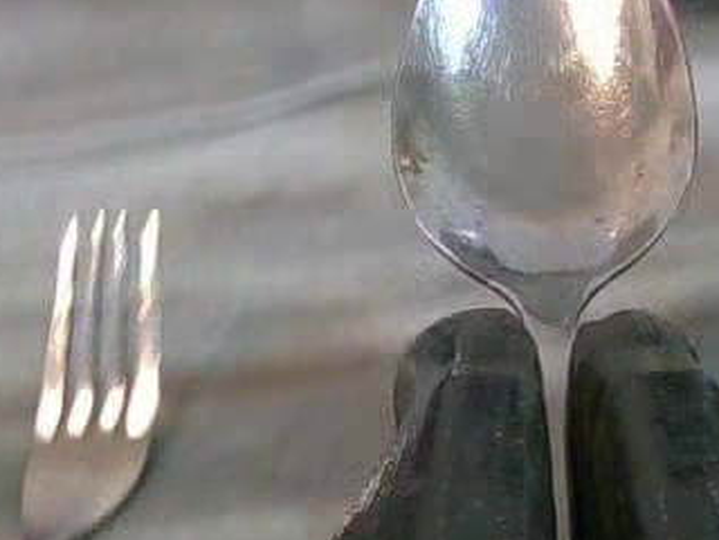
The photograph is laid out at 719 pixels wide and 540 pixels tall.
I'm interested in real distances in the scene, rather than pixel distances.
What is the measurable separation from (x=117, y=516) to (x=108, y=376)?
3.9 centimetres

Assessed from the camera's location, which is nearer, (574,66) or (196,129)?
(574,66)

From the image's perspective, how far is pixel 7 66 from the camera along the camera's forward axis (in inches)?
14.87

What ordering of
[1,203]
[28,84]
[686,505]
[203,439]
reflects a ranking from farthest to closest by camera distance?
[28,84] → [1,203] → [203,439] → [686,505]

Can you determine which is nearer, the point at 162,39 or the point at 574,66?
the point at 574,66

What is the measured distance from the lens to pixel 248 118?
0.308 meters

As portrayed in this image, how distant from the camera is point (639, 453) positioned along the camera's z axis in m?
0.068

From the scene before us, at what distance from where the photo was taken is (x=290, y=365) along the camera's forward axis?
0.199 m

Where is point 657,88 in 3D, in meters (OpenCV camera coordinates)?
(0.039, -0.024, 0.116)

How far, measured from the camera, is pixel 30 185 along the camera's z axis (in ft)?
0.946

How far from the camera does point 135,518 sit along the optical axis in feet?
0.556

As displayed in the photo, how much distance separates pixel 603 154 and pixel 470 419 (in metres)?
0.052

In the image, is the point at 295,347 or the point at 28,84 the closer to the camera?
the point at 295,347

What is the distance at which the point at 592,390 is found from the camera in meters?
0.083

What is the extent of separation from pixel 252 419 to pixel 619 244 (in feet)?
0.316

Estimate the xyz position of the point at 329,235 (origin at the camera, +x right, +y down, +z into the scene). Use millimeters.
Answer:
(-7, -9, 239)

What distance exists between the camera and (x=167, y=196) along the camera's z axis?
0.885 ft

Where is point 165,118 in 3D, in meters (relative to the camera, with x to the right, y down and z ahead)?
(-0.064, -0.050, 0.317)

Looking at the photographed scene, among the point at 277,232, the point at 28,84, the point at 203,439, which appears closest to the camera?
the point at 203,439

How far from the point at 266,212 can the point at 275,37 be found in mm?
136

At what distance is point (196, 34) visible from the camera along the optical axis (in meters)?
0.381

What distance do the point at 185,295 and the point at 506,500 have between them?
0.555 feet

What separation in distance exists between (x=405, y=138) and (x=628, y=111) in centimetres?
3.0
